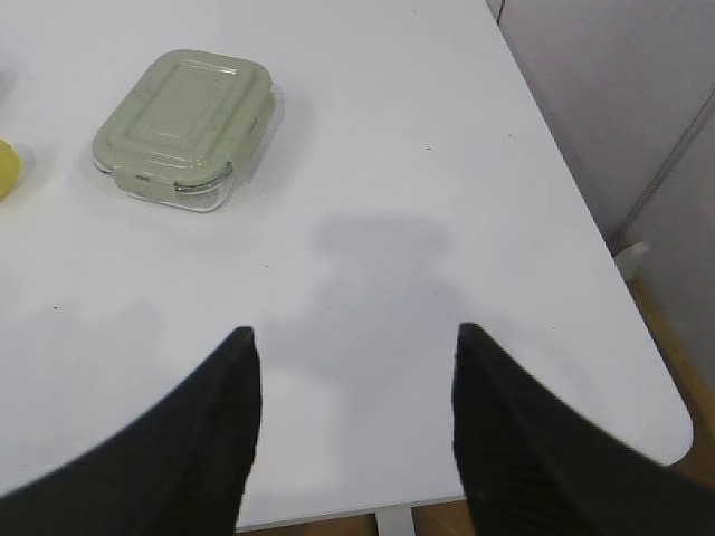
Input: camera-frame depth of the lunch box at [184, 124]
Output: I'd estimate 398 mm.
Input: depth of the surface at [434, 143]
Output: I'd estimate 481 mm.
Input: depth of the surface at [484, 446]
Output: I'd estimate 96 mm.
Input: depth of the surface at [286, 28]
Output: I'd estimate 576 mm.
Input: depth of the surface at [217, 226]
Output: I'd estimate 417 mm.
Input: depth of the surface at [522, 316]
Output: I'd estimate 381 mm.
